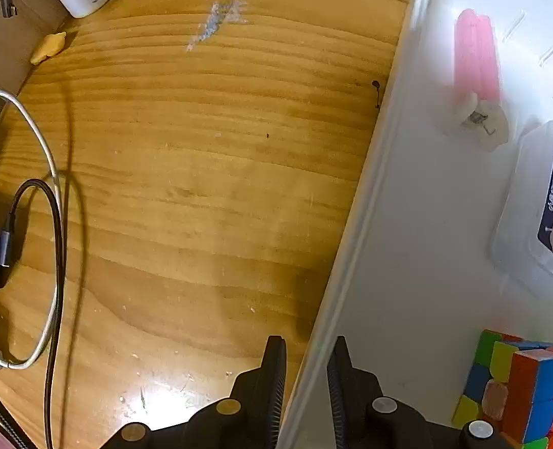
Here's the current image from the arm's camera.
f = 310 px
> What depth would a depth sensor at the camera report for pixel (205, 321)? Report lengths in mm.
174
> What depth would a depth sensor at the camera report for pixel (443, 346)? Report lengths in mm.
147
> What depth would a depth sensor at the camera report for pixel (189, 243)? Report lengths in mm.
183
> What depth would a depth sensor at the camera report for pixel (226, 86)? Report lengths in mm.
200
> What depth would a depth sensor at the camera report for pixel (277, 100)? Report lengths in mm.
195
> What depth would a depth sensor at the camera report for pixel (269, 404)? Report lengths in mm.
76
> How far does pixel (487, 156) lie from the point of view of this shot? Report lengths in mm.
171
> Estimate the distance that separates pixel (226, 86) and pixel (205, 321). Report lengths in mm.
154
